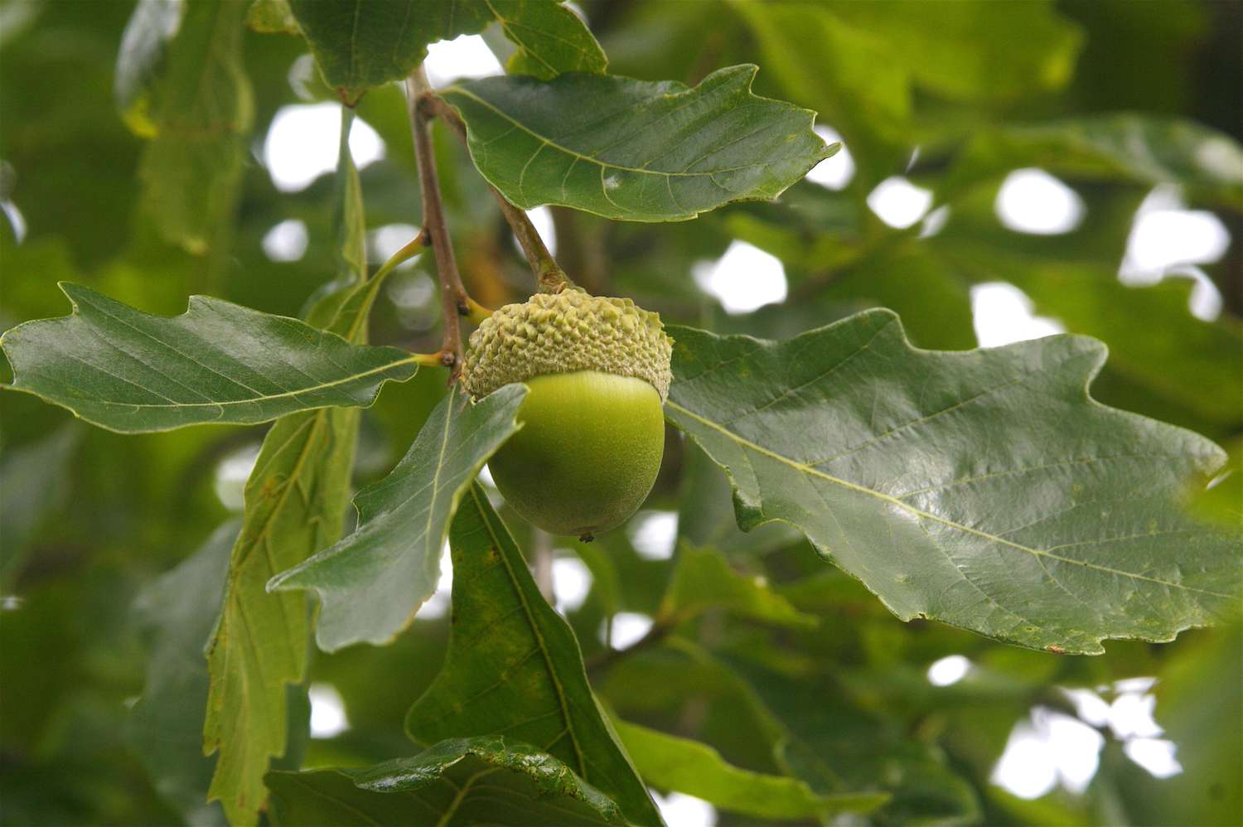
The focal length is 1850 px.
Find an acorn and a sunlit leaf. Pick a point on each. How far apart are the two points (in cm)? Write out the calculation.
Acorn: at (577, 407), depth: about 20.4 cm
Sunlit leaf: at (634, 141), depth: about 21.7 cm
Gap across the image: about 3.2 cm
Depth gap = 21.7 - 20.4 = 1.3 cm
Straight-line distance = sqrt(gap across the image^2 + depth gap^2) = sqrt(3.2^2 + 1.3^2) = 3.5 cm
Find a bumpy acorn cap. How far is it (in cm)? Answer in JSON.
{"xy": [567, 342], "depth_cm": 20.7}
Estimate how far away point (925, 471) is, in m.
0.223
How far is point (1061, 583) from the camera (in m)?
0.208
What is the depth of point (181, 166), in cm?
30.3
